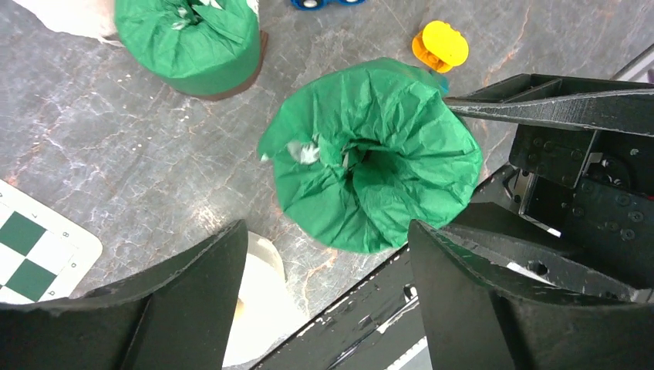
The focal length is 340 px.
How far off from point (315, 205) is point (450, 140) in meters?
0.082

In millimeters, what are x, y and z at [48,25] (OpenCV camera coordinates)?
(-291, -165, 341)

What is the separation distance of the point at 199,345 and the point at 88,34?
399 millimetres

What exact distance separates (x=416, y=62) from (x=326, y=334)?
36.8 cm

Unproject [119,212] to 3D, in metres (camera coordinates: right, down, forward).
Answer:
(-0.241, 0.029, 0.375)

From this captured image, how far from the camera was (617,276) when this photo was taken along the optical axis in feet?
0.542

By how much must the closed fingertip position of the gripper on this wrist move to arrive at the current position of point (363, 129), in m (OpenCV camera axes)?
(0.018, -0.048, 0.025)

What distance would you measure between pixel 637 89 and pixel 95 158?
17.94 inches

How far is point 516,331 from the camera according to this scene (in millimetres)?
64

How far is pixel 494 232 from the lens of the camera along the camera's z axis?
194 millimetres

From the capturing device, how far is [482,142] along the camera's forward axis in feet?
1.482

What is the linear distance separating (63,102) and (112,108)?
48 millimetres

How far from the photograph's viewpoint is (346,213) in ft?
0.633

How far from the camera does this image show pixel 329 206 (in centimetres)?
19.4

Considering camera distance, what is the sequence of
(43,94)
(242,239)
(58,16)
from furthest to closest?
(43,94)
(58,16)
(242,239)

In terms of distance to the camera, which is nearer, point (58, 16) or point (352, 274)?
point (58, 16)

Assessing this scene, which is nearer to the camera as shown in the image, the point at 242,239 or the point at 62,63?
the point at 242,239

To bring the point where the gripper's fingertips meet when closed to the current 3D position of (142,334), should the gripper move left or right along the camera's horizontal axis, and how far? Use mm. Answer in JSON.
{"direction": "left", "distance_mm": 35}

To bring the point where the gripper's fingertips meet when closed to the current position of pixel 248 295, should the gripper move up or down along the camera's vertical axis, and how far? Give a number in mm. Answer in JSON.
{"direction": "down", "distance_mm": 82}

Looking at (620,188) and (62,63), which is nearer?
(620,188)

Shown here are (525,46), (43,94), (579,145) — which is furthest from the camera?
(525,46)

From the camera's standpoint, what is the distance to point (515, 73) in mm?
455

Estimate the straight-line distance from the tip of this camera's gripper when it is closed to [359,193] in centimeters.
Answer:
4.4

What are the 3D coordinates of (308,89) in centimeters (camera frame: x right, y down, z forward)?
(-1.3, -5.2, 18.1)

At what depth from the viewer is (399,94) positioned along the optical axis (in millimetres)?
165

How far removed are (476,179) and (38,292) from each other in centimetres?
45.7

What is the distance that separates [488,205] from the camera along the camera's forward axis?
233 millimetres
